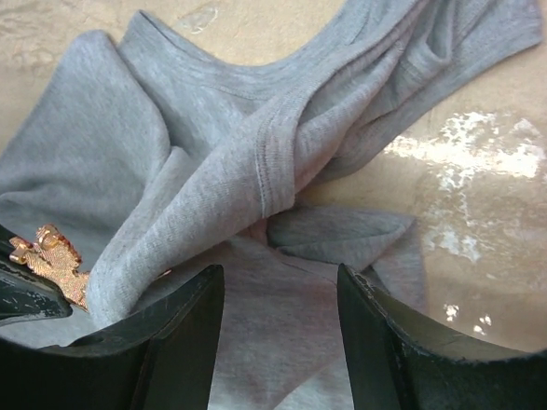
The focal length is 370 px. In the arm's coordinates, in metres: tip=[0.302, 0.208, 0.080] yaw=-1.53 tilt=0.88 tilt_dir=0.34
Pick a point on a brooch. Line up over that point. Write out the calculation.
Brooch: at (56, 262)
Going straight down, the gripper lands at: (310, 258)
Error right in the image ~ -0.079 m
Error up in the image ~ 0.005 m
Image right, in the arm's axes = (cos(yaw), sin(yaw)) = (cos(-1.53), sin(-1.53)) = (0.041, -0.999)
Image up, in the arm's axes = (-sin(yaw), cos(yaw)) = (0.999, 0.041)
Move = error right * image right + error up * image up = -0.079 * (0.041, -0.999) + 0.005 * (0.999, 0.041) = (0.002, 0.079) m
Goal = tip + move = (0.302, 0.208) + (0.002, 0.079) = (0.304, 0.287) m
Length of the move = sqrt(0.002**2 + 0.079**2) = 0.079 m
Lined up already (within 0.02 m)? 0.079 >= 0.02, so no
